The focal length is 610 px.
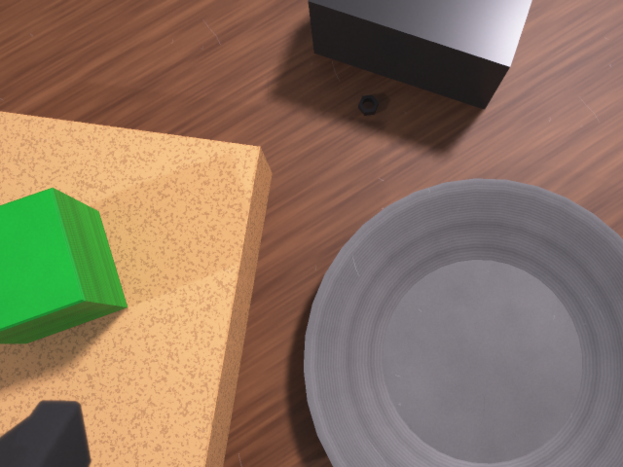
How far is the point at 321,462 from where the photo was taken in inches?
12.04

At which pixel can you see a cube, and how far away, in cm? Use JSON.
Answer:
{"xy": [29, 269], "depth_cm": 23.5}

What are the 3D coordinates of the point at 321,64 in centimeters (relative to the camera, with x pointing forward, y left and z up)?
(34.2, -0.6, 9.4)

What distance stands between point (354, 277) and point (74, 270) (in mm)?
130

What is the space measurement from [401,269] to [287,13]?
6.28 inches

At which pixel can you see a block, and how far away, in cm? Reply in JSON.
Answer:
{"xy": [424, 41], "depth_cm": 28.6}

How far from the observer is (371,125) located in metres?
0.334

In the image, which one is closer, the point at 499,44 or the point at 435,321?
the point at 499,44

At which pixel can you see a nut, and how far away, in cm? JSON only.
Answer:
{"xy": [368, 99], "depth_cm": 33.4}

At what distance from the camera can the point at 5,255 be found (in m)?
0.236

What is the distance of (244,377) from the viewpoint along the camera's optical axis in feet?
1.034

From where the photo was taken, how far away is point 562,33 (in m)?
0.337

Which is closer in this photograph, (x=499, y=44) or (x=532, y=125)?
(x=499, y=44)

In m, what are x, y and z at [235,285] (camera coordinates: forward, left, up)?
(0.276, 0.034, -0.023)

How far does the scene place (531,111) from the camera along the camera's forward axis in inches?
13.02

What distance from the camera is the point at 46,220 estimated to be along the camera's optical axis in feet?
0.780

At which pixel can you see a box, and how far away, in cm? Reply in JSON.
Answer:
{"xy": [166, 271], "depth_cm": 27.9}

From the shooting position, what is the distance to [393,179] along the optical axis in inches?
12.93

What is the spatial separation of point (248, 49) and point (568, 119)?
7.12 inches

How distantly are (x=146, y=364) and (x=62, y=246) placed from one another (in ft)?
0.220

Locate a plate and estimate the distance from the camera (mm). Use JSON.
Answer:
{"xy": [490, 338], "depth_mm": 307}
